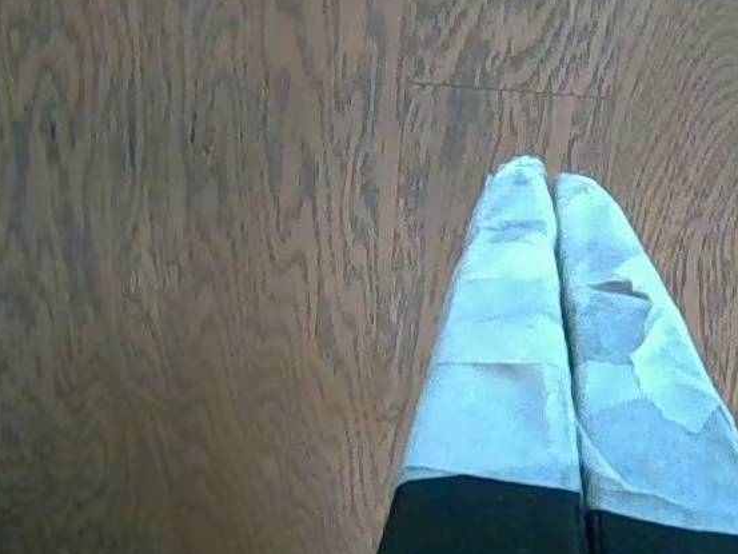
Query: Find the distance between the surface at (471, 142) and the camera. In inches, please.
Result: 21.7 inches
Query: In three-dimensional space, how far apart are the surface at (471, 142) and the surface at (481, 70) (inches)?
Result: 1.8 inches
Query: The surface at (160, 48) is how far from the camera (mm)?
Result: 565 millimeters
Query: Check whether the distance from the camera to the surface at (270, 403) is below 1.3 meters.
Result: yes
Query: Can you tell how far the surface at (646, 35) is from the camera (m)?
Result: 0.529 meters
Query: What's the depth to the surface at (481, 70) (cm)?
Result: 54.4 centimeters
